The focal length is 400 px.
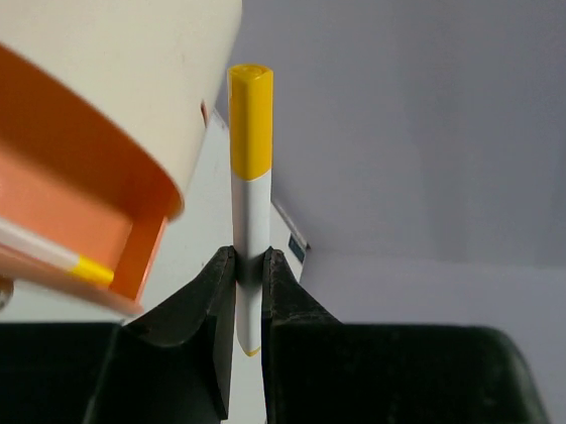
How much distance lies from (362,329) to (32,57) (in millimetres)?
169

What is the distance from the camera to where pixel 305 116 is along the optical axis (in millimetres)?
651

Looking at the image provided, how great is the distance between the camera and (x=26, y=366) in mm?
31

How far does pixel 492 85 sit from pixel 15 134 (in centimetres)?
53.5

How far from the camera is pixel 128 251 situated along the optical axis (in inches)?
10.61

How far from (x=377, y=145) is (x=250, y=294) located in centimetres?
57.2

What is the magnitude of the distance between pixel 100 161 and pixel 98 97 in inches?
2.58

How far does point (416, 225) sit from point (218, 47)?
27.01 inches

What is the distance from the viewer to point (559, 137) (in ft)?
1.849

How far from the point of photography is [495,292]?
87.8 centimetres

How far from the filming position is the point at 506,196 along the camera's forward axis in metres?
0.698

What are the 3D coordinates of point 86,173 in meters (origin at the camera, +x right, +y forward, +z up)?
(-0.118, 0.233, 0.023)

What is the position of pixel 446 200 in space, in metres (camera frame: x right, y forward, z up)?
(0.304, 0.749, 0.022)

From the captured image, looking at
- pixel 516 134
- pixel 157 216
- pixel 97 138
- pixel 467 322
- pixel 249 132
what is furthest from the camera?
pixel 467 322

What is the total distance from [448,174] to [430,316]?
37.3 centimetres

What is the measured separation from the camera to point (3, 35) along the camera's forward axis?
14.1 centimetres

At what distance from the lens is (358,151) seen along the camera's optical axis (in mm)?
693

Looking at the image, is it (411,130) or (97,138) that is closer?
(97,138)

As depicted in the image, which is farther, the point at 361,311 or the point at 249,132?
the point at 361,311

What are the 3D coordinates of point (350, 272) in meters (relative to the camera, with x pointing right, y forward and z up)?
(0.174, 1.031, -0.155)

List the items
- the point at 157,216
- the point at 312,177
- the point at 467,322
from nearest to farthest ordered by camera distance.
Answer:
the point at 157,216
the point at 312,177
the point at 467,322

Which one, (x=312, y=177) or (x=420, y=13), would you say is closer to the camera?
(x=420, y=13)

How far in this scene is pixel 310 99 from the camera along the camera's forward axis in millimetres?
615
